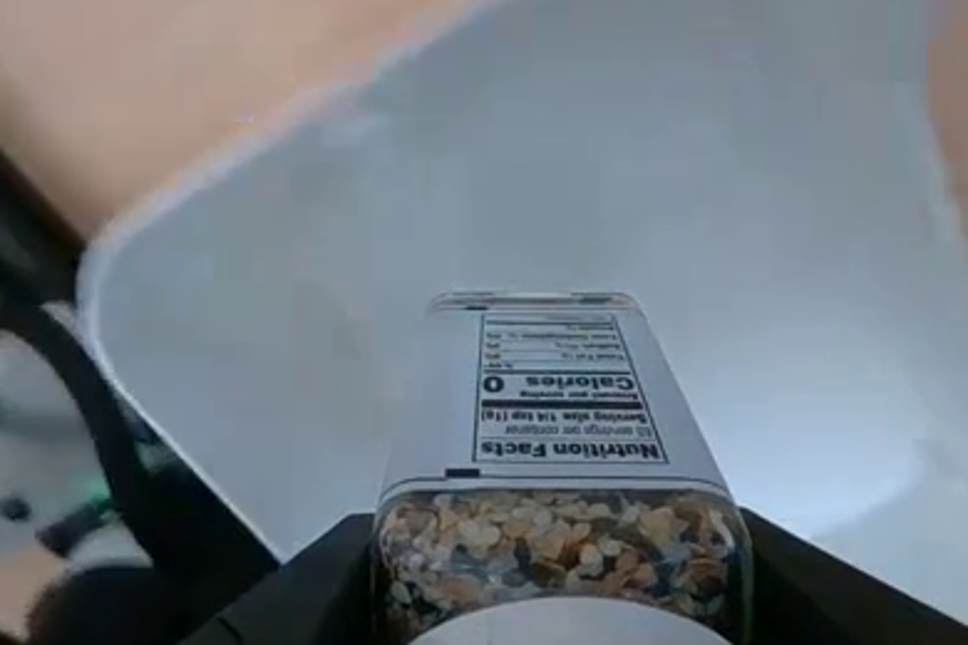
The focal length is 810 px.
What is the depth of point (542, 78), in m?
0.179
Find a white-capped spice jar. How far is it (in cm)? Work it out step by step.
Pixel: (554, 497)
Edges: (388, 472), (713, 465)
Span in pixels = sqrt((713 - 388)^2 + (472 - 465)^2) = 325 px
Actual span ≈ 3.6 cm
Distance = focal length * actual span / span in pixels = 810 * 3.6 / 325 = 9.0 cm
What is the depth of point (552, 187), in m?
0.194
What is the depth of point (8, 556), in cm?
24.2
